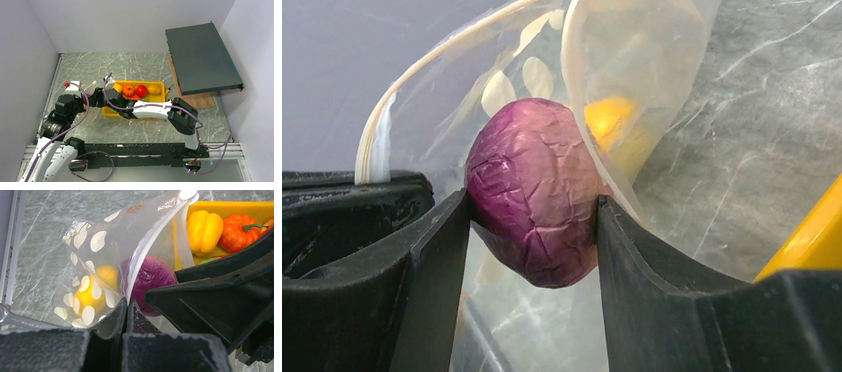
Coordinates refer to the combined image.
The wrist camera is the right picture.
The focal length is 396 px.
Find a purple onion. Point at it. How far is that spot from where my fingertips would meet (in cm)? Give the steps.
Where the fingertips would meet: pixel (534, 202), depth ≈ 14.9 cm
Purple onion: pixel (539, 186), depth ≈ 13.0 cm
Ahead = object depth − fingertip depth = 13.0 − 14.9 = -1.9 cm
Right of the fingertips ≈ 0.3 cm
Down from the fingertips ≈ -0.7 cm
Straight-line distance = √(ahead² + right² + down²) = √((-1.9)² + 0.3² + (-0.7)²) = 2.0 cm
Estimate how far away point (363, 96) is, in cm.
44.7
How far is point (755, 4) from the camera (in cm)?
30.5
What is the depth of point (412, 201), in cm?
14.8
